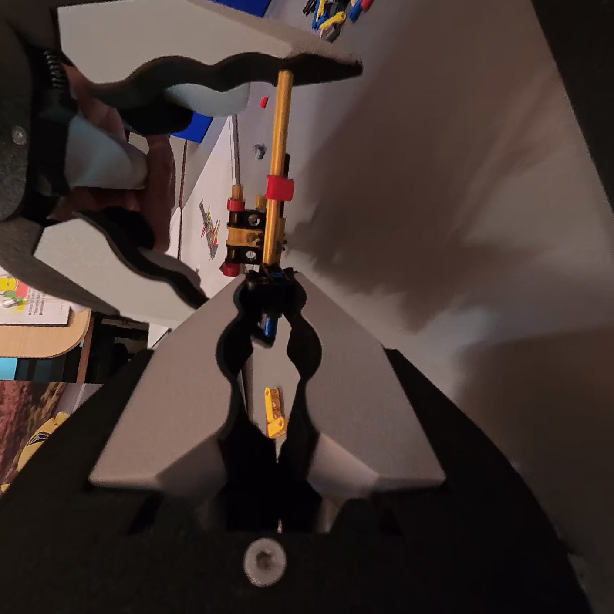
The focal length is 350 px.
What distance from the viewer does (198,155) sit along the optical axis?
0.55 meters

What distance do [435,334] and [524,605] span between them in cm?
10.7

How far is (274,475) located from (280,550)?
0.16m

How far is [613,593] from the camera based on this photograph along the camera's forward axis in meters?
0.10

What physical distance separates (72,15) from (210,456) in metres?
0.15

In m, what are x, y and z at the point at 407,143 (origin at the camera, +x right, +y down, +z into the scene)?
(0.048, -0.081, 0.183)

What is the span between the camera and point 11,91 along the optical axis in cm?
11.3

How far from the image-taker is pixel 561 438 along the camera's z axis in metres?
0.11

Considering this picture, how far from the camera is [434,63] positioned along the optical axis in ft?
0.59

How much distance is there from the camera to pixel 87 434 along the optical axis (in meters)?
0.07

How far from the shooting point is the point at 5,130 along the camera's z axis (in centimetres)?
11.6

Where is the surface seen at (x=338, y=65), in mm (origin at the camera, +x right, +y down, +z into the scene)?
(9, -80, 121)

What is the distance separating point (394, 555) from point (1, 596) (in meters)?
0.06

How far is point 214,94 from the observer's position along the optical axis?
14.5 cm

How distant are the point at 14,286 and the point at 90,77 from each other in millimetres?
445

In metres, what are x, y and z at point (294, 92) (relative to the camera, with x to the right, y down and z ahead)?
(-0.013, -0.179, 0.300)

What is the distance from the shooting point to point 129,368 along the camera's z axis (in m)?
0.08

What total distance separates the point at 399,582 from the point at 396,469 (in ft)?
0.07
